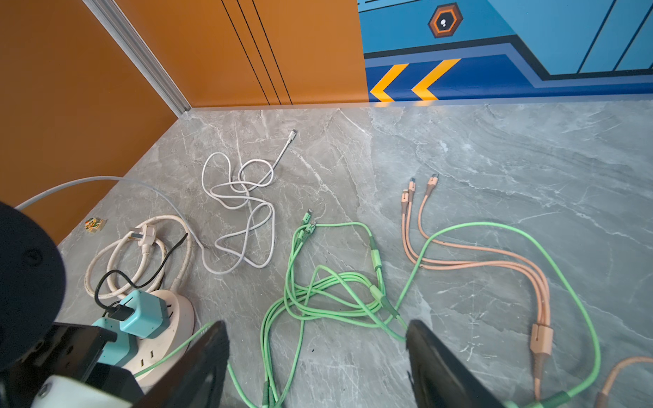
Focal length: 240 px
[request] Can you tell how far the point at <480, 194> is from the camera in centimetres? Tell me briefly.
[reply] The depth is 31.5 centimeters.
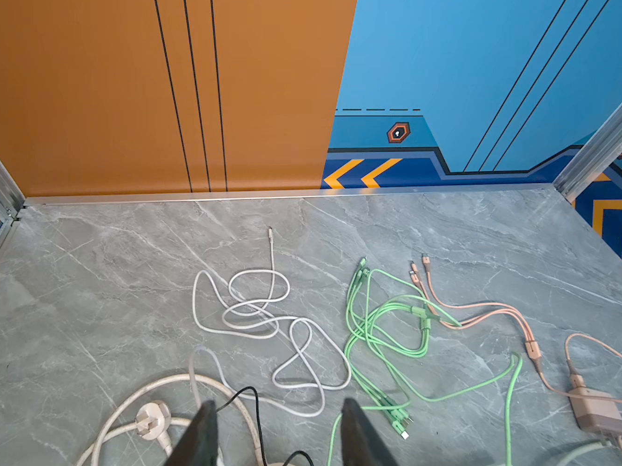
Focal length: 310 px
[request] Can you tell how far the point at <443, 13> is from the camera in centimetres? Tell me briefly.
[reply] The depth is 49.3 centimeters.
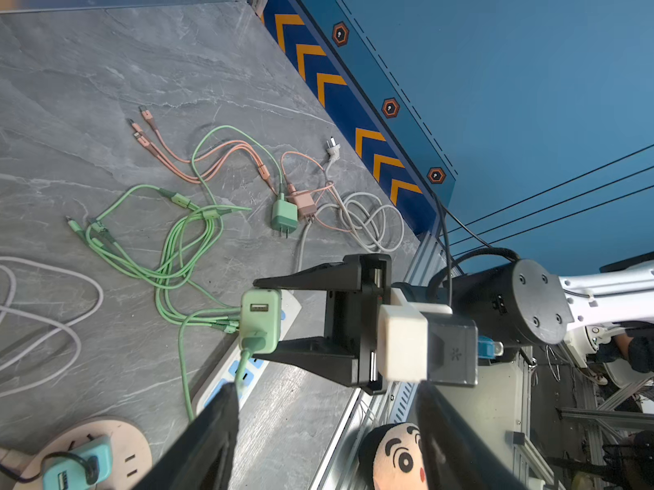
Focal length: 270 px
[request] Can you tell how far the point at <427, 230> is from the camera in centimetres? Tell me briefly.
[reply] The depth is 80.3 centimeters.
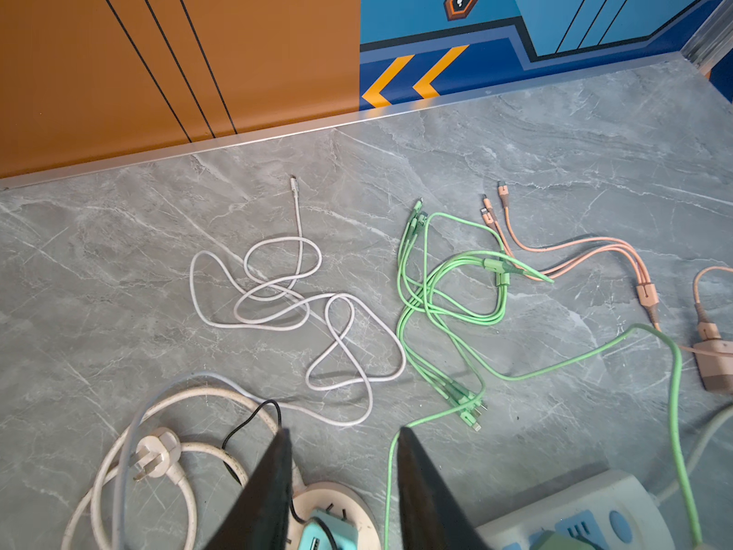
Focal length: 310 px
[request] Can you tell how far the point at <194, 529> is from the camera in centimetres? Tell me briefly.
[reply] The depth is 26.8 centimeters.
